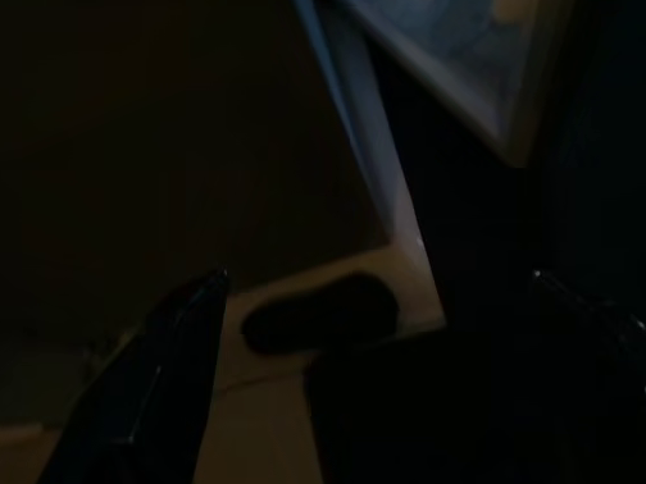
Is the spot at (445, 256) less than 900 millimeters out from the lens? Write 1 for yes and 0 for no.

1

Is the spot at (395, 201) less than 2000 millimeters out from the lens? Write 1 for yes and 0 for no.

1

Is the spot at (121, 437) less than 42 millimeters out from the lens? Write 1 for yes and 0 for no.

0

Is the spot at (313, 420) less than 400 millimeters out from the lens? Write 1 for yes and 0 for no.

0

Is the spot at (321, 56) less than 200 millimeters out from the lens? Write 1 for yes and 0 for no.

0

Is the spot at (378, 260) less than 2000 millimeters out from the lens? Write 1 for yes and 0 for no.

1

